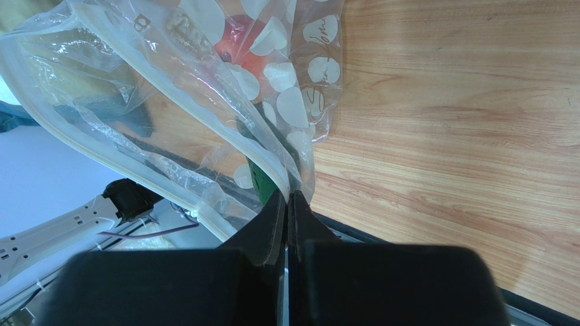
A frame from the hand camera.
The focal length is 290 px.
Give me the direct distance from the point at (495,242) to the point at (64,202). Measure in inches. Digits only.
38.9
delta depth the point at (64,202) vs the point at (530,111)? Measure in inches. Digits only.
24.6
What distance separates the point at (556,69) from the camera? Measure in inches. Digits only.
6.9
